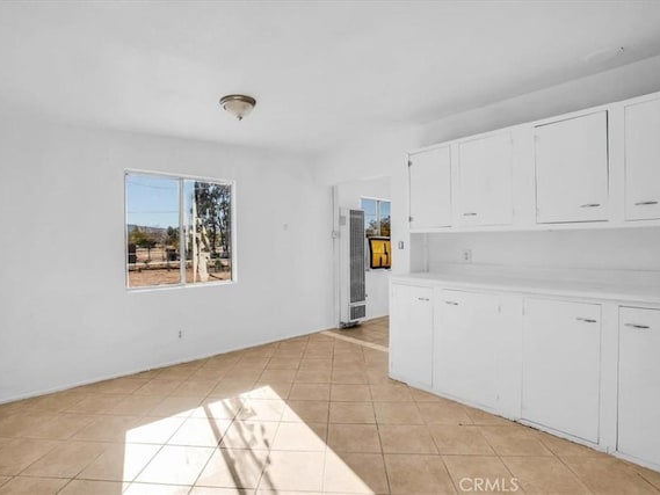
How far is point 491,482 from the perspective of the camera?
1941 mm

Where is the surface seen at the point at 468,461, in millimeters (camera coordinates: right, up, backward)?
(819, -1278, -2118)

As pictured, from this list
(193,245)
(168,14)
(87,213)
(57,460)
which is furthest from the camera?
(193,245)

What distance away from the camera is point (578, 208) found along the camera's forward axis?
8.04 feet

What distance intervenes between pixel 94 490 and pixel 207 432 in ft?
2.34

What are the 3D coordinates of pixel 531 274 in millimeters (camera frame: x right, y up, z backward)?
(1662, -219, -2955)

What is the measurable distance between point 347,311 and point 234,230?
214cm

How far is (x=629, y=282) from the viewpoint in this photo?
2495mm

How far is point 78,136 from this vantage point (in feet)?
10.8

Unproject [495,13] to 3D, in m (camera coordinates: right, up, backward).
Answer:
(0.88, 1.24, -1.89)

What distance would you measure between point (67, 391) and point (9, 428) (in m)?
0.65

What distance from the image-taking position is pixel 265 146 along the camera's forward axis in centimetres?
438

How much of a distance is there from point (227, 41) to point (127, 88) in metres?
1.08

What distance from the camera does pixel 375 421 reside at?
2.59m

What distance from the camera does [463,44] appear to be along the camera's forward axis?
2175mm

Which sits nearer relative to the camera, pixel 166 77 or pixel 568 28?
pixel 568 28

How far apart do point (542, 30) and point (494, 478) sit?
2.55m

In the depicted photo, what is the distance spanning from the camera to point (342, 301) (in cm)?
537

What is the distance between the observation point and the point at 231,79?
2.52 metres

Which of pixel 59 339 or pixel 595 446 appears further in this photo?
pixel 59 339

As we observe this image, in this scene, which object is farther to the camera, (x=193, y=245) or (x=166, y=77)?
(x=193, y=245)

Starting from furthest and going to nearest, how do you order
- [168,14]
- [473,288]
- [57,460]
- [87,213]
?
[87,213], [473,288], [57,460], [168,14]

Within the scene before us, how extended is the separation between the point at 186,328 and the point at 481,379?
306 cm
